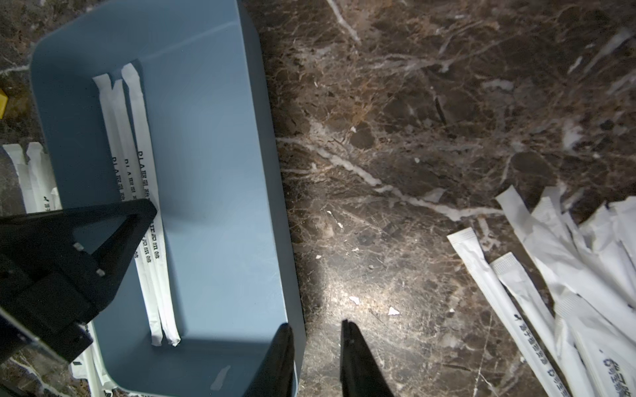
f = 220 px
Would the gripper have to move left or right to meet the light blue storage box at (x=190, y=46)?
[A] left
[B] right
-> A
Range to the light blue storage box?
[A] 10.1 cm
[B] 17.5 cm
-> B
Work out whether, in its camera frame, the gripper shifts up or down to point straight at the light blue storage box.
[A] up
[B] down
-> A
